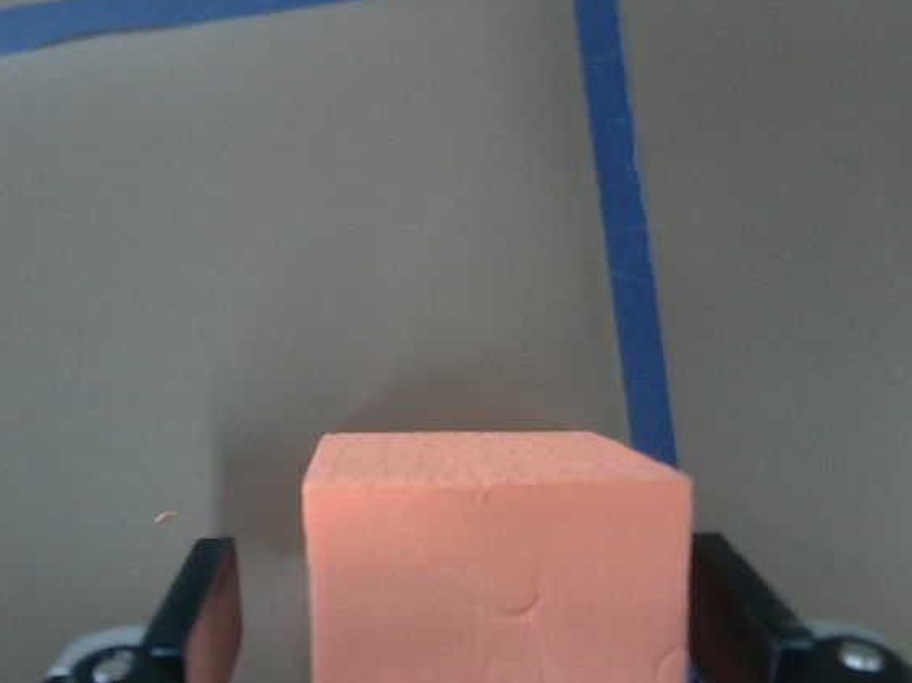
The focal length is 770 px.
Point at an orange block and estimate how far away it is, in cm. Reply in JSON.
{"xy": [498, 572], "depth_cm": 11.0}
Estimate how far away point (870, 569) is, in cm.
17.5
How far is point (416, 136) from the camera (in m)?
0.168
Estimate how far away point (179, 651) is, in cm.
10.9
